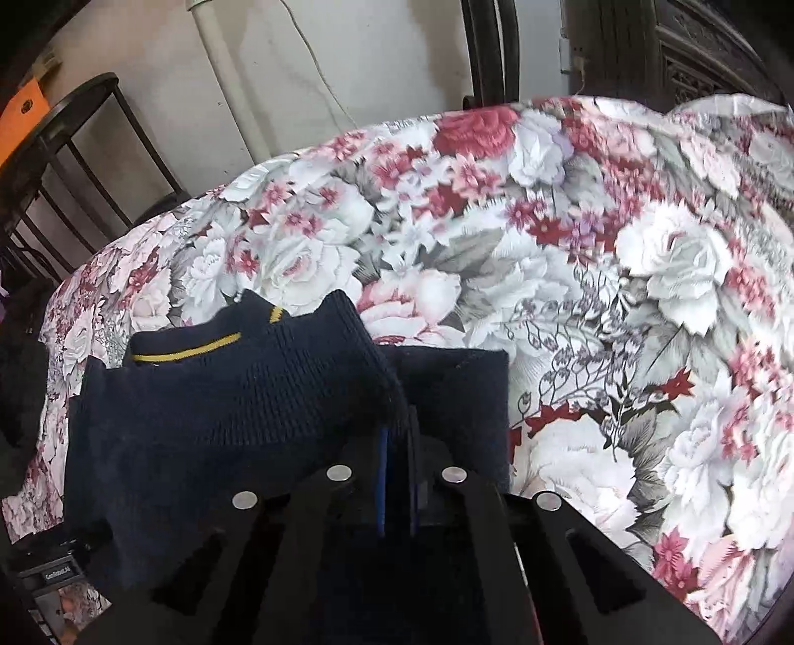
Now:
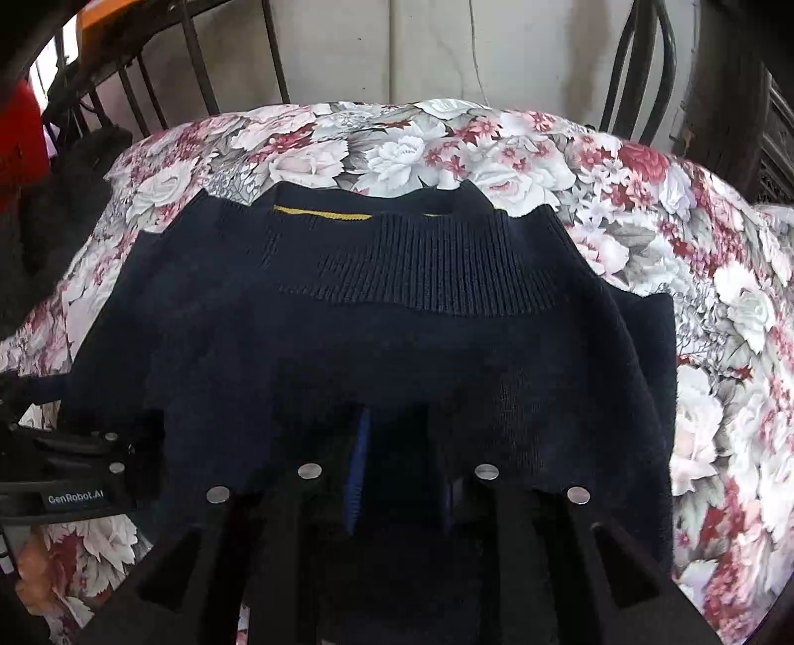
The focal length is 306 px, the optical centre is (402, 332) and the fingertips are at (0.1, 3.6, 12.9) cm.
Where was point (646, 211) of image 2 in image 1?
[487, 202]
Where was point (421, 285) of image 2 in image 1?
[223, 425]
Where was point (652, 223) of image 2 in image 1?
[497, 216]
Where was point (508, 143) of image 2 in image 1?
[289, 208]
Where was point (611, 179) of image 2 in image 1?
[423, 186]
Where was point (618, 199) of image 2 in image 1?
[442, 206]
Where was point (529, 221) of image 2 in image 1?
[312, 315]
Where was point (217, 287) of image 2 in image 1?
[118, 442]
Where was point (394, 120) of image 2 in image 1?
[202, 225]
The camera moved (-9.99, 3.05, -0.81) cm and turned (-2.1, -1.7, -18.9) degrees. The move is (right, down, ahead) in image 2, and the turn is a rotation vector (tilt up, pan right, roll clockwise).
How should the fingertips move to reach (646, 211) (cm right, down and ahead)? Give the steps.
Same point in image 1: (487, 202)
Lens distortion: too large to triangulate
Depth by eye ~ 14.5 cm
Right of the camera ~ 16.7 cm
Down from the camera ~ -8.3 cm
From the fingertips = (right, down, depth) - fingertips = (16.7, -8.3, 14.5) - (0.1, 3.6, 12.9) = (16.6, -11.9, 1.6) cm
Would the fingertips close on that exact spot? no
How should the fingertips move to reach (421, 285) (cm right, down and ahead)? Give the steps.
Same point in image 1: (223, 425)
Lens distortion: too large to triangulate
Depth by eye ~ 12.6 cm
Right of the camera = (x - centre x) * depth / focal length = (421 - 402) * 12.6 / 306 = 0.8 cm
Down from the camera = (y - centre y) * depth / focal length = (285 - 332) * 12.6 / 306 = -1.9 cm
From the fingertips = (right, down, depth) - fingertips = (0.8, -1.9, 12.6) - (0.1, 3.6, 12.9) = (0.7, -5.5, -0.3) cm
Would the fingertips close on that exact spot? no
